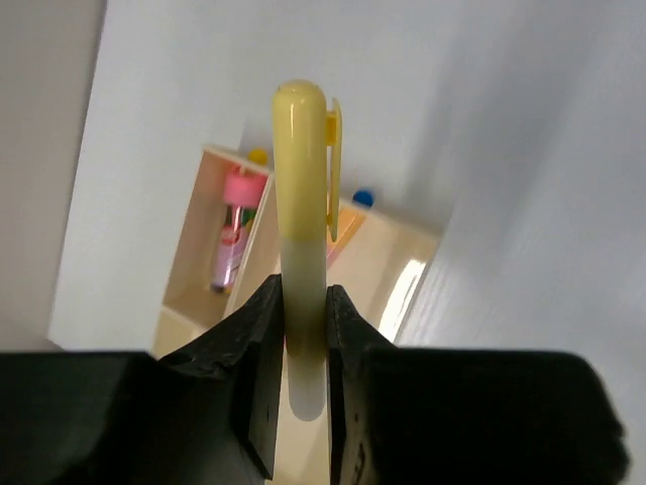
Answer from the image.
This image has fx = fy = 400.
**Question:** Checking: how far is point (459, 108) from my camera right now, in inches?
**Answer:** 13.5in, roughly.

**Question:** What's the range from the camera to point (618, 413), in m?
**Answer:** Roughly 0.332m from the viewpoint.

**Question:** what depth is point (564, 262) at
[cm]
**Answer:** Looks like 33.1cm.

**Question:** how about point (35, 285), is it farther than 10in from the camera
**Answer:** Yes

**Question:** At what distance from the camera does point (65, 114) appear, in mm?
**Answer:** Estimated at 471mm.

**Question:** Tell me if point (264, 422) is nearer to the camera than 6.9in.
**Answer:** Yes

